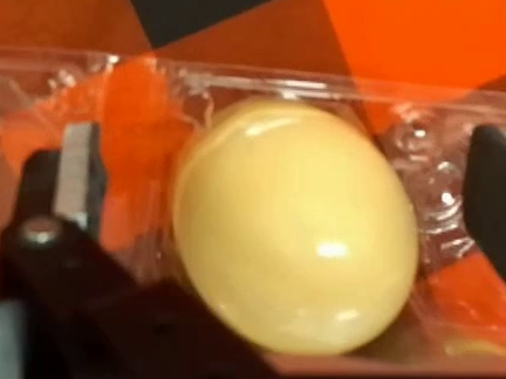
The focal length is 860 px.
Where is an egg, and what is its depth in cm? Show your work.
Location: (292, 213)
Endpoints: (200, 134), (389, 323)
Span in pixels = √((389 - 200)² + (323 - 134)²) = 267 px
True span ≈ 4.8 cm
Distance from the camera = focal length × true span / span in pixels = 860 × 4.8 / 267 = 15.5 cm
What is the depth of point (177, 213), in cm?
16.8
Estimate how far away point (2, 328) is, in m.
0.113
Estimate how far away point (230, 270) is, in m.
0.153
